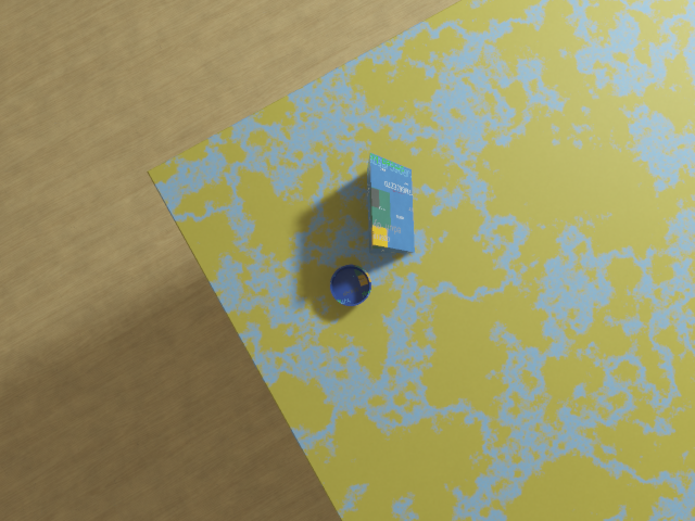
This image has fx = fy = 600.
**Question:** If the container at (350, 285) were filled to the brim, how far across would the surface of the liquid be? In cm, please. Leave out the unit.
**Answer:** 5.2

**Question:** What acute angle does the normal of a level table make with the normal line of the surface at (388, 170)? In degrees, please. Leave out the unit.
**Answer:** 54

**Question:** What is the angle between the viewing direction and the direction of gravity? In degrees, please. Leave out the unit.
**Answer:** 7

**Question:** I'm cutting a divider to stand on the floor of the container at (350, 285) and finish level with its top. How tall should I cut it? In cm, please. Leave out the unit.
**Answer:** 1.9

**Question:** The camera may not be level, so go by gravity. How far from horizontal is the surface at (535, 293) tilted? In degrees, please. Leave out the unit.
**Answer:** 0

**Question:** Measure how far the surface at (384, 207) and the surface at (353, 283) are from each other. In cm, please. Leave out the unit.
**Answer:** 11.9

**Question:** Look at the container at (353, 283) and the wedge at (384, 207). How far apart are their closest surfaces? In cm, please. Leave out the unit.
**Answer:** 2.6

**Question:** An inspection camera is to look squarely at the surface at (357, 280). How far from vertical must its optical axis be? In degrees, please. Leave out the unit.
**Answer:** 1

